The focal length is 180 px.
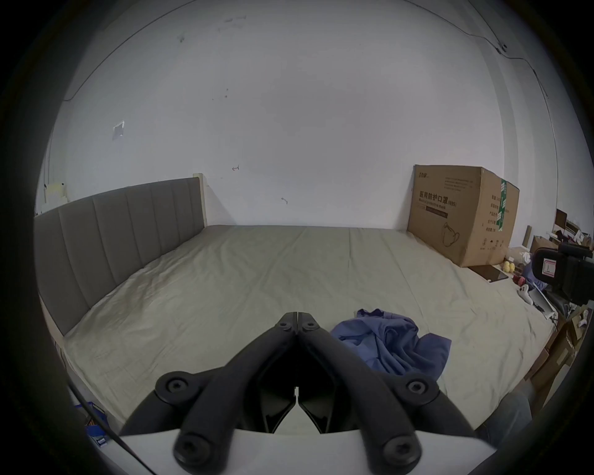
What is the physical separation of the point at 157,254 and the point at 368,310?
901 mm

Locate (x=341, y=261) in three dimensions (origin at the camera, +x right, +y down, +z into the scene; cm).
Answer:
(17.8, 9.5, 68.7)

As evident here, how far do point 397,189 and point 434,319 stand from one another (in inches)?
38.79

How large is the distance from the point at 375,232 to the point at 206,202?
1.186 meters

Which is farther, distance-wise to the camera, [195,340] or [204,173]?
[204,173]

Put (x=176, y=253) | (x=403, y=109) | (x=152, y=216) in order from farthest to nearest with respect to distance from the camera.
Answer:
(x=403, y=109)
(x=176, y=253)
(x=152, y=216)

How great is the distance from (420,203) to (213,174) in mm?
1438

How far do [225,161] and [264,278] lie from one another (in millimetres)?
894

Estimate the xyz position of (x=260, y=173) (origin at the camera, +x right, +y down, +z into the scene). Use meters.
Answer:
(-0.241, -0.422, 1.083)

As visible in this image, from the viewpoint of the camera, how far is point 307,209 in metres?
1.157

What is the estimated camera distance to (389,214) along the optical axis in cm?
114.9

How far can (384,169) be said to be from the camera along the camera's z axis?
1042 mm

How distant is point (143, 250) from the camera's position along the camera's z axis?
575 mm

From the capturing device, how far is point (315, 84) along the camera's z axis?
0.853m

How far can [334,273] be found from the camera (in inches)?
23.62

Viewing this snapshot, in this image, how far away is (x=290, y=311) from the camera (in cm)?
42.5

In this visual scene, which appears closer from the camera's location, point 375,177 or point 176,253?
point 176,253

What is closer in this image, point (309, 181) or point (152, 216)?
point (152, 216)

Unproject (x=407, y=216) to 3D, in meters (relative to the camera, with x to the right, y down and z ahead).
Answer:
(0.826, -0.159, 1.148)

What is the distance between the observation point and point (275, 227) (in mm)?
1123

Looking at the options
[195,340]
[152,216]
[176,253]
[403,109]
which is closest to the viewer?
[195,340]

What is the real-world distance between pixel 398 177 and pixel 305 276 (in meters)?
0.994

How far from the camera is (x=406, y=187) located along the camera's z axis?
107.3 cm
